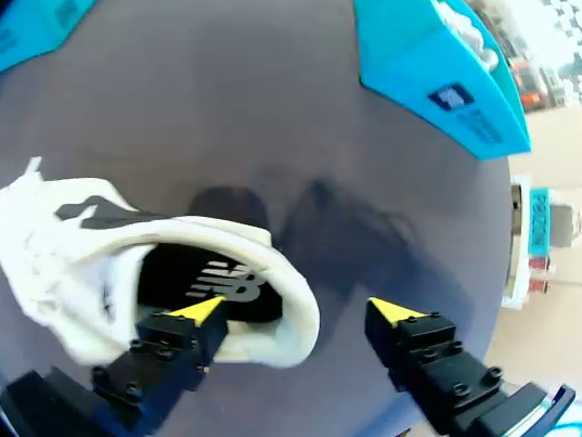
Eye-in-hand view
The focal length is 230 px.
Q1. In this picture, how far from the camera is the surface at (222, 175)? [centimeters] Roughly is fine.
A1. 19 centimeters.

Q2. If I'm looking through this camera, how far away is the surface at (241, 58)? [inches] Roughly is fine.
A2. 8 inches.

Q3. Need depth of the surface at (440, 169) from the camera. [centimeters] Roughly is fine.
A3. 30 centimeters.

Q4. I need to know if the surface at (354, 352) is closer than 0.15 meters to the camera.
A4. Nope.

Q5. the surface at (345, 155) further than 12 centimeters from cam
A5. Yep.

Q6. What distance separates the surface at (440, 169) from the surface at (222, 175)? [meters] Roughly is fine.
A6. 0.32 meters.

